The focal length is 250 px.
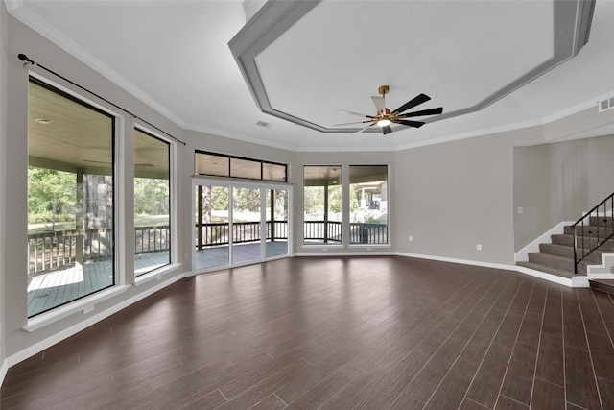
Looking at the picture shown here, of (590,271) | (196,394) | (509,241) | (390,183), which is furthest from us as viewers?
(390,183)

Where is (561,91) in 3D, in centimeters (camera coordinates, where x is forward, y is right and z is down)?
(410, 415, -184)

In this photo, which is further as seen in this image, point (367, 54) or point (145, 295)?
point (145, 295)

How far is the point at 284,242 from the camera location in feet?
23.0

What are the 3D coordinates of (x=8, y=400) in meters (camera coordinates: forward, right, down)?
(1.77, -2.10, 1.38)

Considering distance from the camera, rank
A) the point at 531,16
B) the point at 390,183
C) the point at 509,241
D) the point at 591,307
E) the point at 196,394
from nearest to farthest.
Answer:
the point at 196,394
the point at 531,16
the point at 591,307
the point at 509,241
the point at 390,183

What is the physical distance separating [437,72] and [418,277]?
11.5 feet

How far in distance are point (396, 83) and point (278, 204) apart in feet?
13.4

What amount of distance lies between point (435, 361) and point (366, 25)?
126 inches

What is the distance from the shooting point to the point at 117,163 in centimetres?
344

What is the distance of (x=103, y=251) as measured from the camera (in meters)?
3.30

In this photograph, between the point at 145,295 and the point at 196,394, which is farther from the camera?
the point at 145,295

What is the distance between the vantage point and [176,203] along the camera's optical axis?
4.76 m

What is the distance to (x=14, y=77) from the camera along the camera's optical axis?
7.16 ft

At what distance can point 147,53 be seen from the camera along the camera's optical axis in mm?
3006

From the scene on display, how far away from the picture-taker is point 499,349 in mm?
2367

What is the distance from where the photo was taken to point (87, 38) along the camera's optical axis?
2666 millimetres

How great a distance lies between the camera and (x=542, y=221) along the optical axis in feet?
18.0

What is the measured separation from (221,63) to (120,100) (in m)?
1.45

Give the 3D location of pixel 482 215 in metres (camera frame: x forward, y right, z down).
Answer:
(5.65, 3.93, 0.24)

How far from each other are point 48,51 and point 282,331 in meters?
3.70

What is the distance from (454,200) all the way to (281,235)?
4.43 metres
